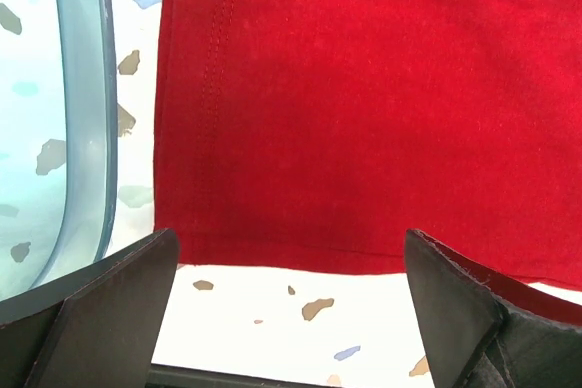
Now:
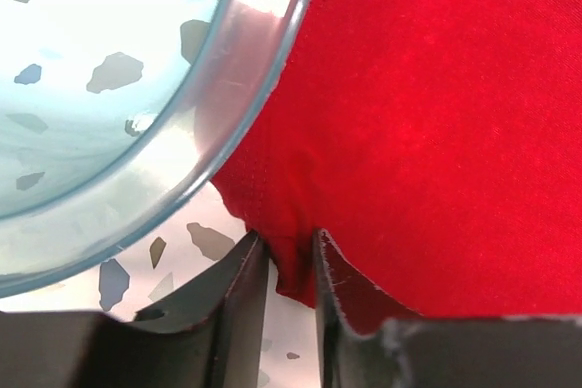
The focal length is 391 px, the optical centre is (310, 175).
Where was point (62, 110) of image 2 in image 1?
[25, 194]
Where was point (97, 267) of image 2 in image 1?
hidden
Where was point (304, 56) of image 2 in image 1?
[190, 101]
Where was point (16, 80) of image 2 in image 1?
out of view
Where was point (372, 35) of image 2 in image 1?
[237, 69]
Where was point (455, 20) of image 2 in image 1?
[299, 37]
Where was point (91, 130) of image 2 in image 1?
[52, 202]
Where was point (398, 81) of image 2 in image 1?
[269, 98]
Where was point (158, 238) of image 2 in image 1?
hidden
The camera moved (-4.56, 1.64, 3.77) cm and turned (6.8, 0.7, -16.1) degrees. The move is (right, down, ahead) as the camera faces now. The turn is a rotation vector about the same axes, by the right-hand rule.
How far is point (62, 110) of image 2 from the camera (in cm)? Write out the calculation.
Same point in image 1: (25, 194)
Lens distortion: small
With the camera's turn undone = (25, 194) rotated by (-6.8, -0.7, 16.1) degrees = (17, 159)
Shift in y = 159 - 110 = 49 px
Pixels from centre = 159 - 175 = -16 px
Depth = (focal length · move down - pixels from centre · move ahead) / shift = (391 · 1.64 - (-16) · 3.77) / 49 = (641.24 - (-60.32)) / 49 = 701.56 / 49 = 14.3 cm
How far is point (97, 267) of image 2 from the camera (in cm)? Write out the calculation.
Same point in image 1: hidden, so can't triangulate
Depth ≈ 15.3 cm
